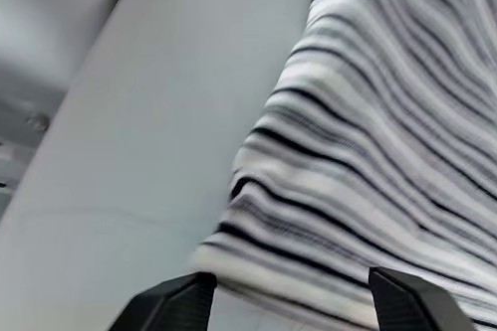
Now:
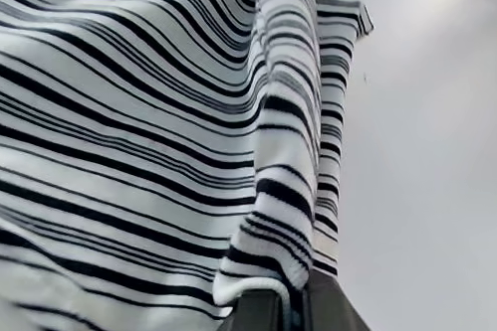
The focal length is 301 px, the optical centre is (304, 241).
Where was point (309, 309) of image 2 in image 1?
on the gripper
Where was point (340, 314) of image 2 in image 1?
on the gripper
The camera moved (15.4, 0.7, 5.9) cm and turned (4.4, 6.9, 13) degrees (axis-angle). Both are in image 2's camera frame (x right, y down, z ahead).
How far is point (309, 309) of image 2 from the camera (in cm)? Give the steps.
Match in image 1: it moves with the camera, so can't triangulate
Depth ≈ 7.2 cm
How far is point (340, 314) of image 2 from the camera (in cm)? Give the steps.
Match in image 1: it moves with the camera, so can't triangulate
Depth ≈ 7.0 cm
